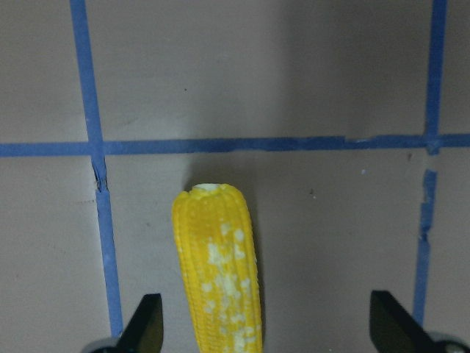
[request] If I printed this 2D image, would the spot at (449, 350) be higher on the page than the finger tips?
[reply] Nope.
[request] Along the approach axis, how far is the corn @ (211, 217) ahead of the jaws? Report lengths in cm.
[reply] 5.0
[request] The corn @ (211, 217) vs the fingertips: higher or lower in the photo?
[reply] Higher.
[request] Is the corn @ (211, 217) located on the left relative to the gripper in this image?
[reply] Yep.
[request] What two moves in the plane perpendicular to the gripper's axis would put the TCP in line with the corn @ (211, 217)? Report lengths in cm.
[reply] left: 2.8, up: 2.8
